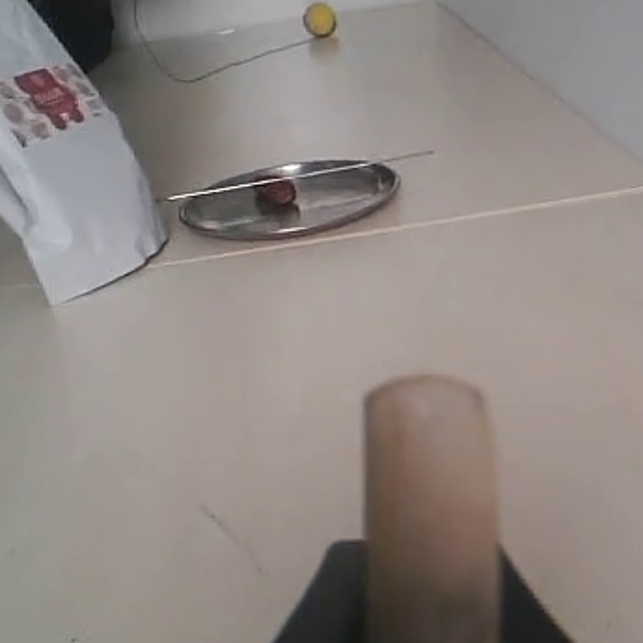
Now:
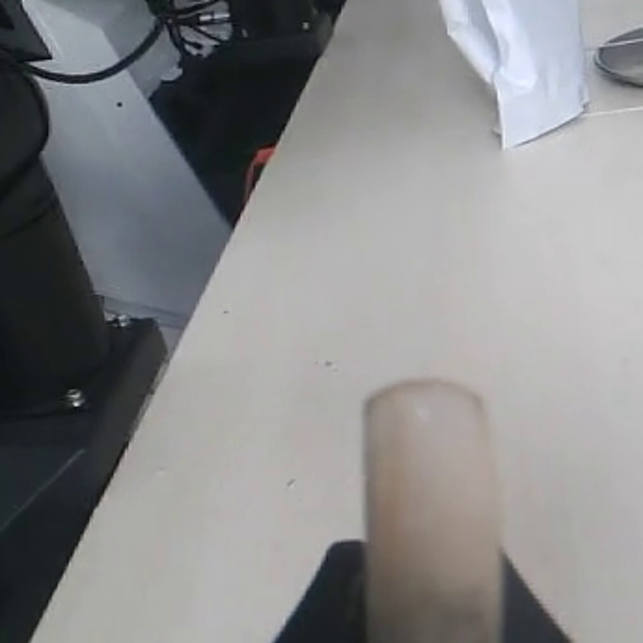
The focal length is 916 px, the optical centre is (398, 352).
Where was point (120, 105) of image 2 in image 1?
out of view
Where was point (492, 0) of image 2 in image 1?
[11, 165]
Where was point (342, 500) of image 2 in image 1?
out of view
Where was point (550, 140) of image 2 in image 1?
[99, 295]
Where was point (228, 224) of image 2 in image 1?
out of view
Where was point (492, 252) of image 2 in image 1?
out of view
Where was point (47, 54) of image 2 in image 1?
out of view
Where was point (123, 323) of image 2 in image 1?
out of view
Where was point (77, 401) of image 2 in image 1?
out of view
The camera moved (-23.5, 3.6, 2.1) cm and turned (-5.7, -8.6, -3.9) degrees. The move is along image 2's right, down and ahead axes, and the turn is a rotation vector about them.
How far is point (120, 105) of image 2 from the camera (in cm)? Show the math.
Same point in image 1: out of view, so can't triangulate
Estimated depth ~ 127.4 cm
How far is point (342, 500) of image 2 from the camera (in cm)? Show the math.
Same point in image 1: out of view, so can't triangulate
Estimated depth ~ 39.7 cm
